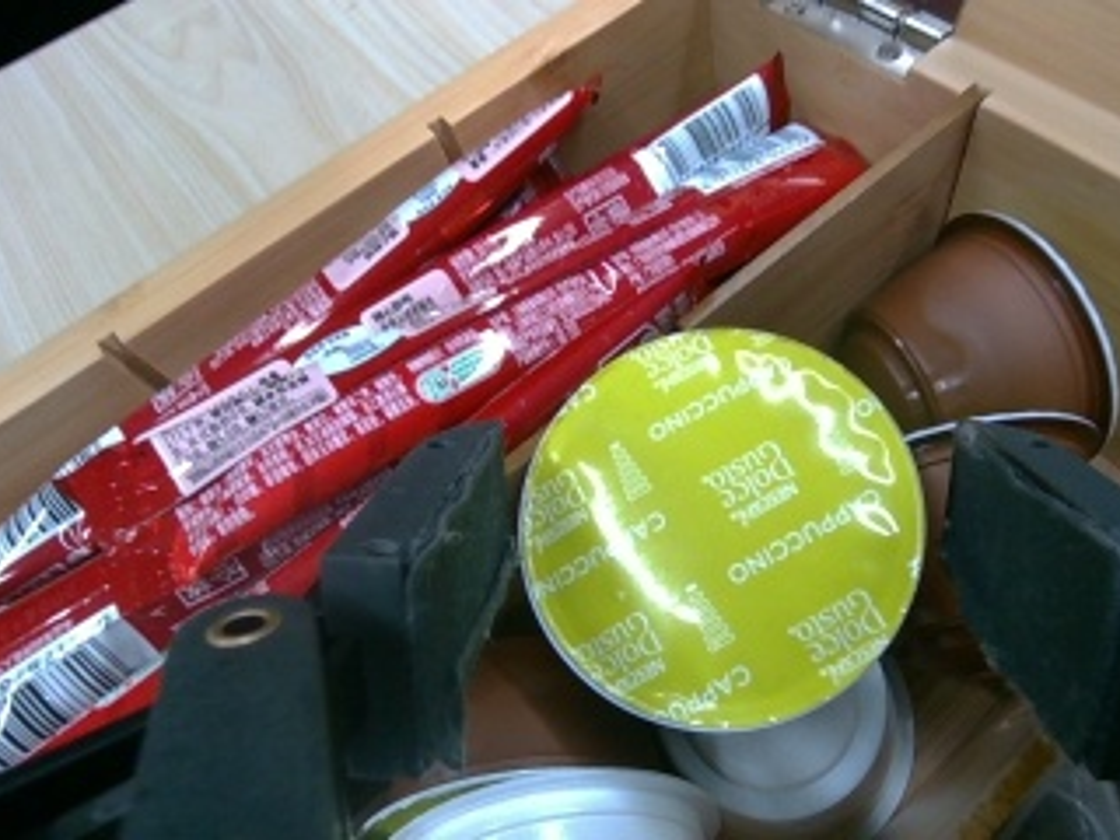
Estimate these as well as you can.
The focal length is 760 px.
Suppose a calibration error shifted a marker from the yellow-green capsule at (x=726, y=526) to the brown capsule at (x=988, y=330). In which direction is the shift, left or right?
=> Right.
If you cropped inward from the right edge of this photo, which would be cut off first, the yellow-green capsule at (x=726, y=526) or the brown capsule at (x=988, y=330)?
=> The brown capsule.
Which is nearer to bumping into the bottom border of the picture: the brown capsule at (x=988, y=330) or the yellow-green capsule at (x=726, y=526)?
=> The yellow-green capsule.
